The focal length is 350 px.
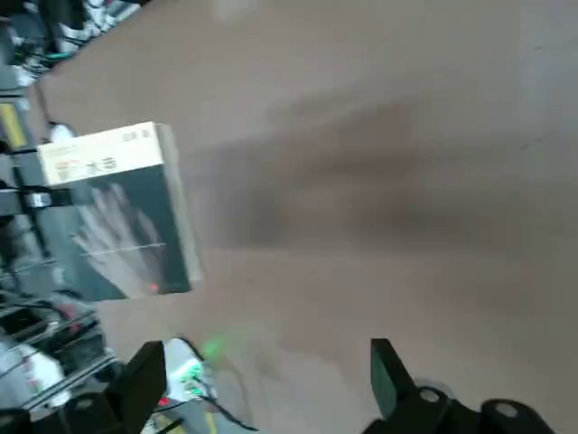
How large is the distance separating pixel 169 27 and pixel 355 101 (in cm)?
49.4

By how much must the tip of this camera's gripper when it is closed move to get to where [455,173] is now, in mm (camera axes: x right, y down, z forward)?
(257, -123, 367)

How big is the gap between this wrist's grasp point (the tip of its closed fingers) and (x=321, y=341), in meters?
0.67

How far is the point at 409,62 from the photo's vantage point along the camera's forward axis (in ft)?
1.70

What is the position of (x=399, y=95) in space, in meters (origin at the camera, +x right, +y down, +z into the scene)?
(0.169, -0.191, 0.539)

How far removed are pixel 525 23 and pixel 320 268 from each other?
1.672 ft

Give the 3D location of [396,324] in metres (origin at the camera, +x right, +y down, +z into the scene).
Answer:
(0.200, 0.200, 0.660)

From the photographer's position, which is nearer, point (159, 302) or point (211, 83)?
point (211, 83)

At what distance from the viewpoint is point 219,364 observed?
3.500ft

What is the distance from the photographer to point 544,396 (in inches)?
21.16

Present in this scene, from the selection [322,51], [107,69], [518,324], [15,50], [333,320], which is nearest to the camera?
[518,324]

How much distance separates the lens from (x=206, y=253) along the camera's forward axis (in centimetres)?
94.6

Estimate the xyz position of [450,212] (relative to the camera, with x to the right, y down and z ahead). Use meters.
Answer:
(0.250, -0.009, 0.545)

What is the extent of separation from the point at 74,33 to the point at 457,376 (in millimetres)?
1295

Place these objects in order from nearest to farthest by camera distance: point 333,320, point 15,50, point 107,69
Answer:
point 333,320, point 107,69, point 15,50

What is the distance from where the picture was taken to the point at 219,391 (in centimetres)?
112.0

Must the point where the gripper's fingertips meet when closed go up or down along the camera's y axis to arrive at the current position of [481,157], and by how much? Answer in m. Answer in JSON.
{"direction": "up", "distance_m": 0.142}

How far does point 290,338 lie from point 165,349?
52.9cm

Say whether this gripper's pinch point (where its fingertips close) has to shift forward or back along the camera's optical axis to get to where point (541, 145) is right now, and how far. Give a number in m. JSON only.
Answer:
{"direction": "forward", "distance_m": 0.295}

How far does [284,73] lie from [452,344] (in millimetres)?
570

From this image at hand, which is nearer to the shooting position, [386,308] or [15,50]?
[386,308]

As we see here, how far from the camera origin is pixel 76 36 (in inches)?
39.80

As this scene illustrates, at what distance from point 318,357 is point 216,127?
575 millimetres

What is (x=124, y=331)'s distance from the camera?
4.700 ft

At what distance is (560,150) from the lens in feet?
1.45

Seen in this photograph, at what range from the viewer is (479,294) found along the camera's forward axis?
552 mm

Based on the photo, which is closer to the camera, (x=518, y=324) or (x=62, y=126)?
(x=518, y=324)
